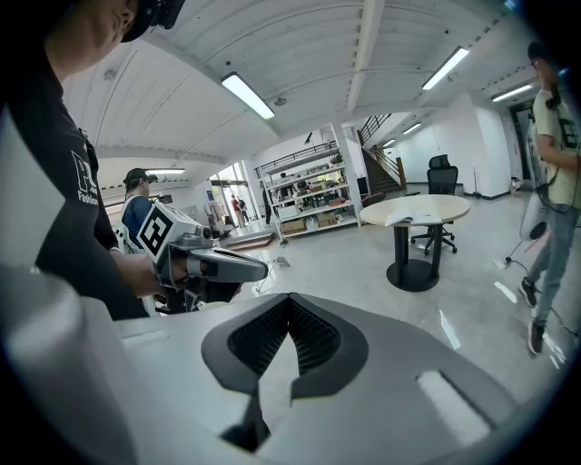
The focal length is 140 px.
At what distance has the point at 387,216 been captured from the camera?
36.38 inches

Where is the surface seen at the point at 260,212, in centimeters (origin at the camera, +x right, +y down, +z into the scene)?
(-148.9, -76.8, 639.9)

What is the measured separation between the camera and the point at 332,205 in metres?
3.076

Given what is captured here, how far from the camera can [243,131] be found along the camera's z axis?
2.649 meters

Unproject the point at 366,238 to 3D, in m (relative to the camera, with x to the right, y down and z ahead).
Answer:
(1.343, 0.167, 2.292)

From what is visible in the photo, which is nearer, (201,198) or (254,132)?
(254,132)

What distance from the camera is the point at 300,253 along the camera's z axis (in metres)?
2.567

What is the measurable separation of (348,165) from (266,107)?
210.7cm

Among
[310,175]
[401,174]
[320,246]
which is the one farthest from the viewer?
[401,174]

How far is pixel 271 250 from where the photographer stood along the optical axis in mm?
3177

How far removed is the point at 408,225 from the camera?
690 mm

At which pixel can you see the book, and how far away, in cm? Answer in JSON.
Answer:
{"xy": [406, 219], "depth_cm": 67.8}

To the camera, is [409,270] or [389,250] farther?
[389,250]

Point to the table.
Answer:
(445, 210)

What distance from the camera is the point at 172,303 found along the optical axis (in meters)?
0.156

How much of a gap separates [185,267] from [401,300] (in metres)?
1.469

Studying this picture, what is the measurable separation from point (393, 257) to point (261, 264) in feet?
6.364

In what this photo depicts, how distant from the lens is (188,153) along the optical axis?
2.582 metres

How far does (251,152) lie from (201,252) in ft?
13.566
